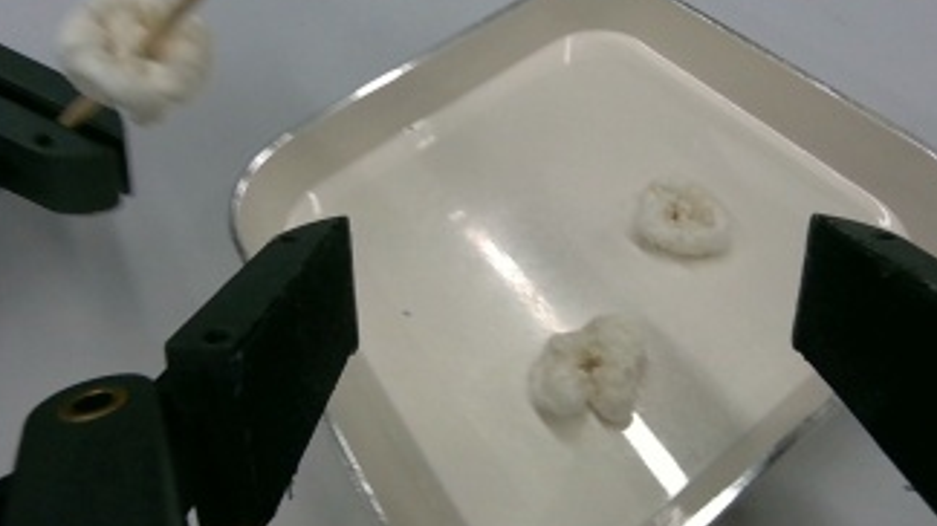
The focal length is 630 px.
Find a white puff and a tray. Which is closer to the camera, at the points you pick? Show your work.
White puff: at (131, 82), depth ≈ 11.2 cm
Tray: at (484, 160), depth ≈ 19.1 cm
Comparison: 11.2 < 19.1
Answer: white puff
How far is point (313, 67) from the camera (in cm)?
23.6
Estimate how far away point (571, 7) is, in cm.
21.4
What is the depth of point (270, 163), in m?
0.184
